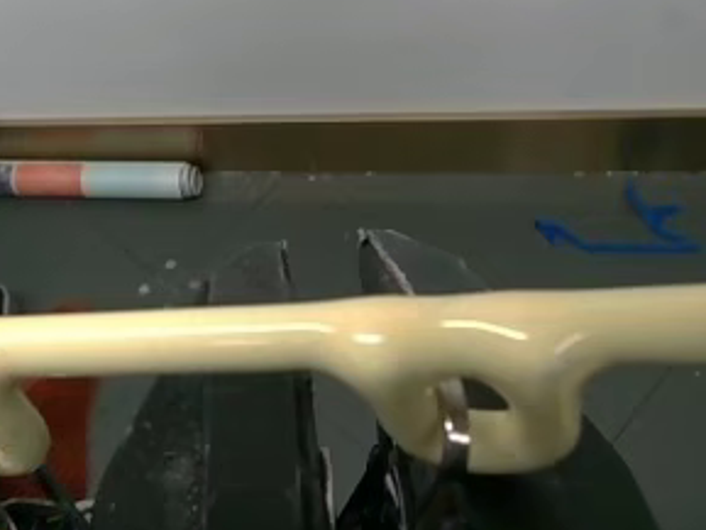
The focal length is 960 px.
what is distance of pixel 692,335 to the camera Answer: 6.7 cm.
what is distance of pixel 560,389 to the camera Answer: 6.5 cm.
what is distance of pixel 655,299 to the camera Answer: 6.7 cm.
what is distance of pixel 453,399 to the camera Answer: 6.6 cm.
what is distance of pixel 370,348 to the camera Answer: 6.2 cm.
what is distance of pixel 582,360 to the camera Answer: 6.5 cm.
